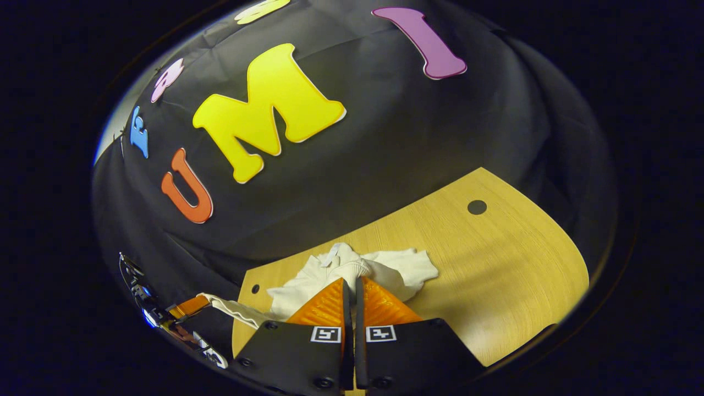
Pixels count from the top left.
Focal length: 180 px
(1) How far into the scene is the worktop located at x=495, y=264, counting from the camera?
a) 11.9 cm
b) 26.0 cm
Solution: b) 26.0 cm
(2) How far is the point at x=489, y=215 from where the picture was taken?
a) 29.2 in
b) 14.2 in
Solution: b) 14.2 in
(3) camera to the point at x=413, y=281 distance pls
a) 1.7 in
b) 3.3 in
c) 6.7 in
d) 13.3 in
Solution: d) 13.3 in
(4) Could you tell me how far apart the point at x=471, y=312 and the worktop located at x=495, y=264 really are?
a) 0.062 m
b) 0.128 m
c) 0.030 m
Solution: b) 0.128 m
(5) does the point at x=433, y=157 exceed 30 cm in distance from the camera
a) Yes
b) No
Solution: a) Yes
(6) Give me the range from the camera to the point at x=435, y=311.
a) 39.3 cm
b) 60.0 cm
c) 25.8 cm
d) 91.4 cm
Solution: c) 25.8 cm
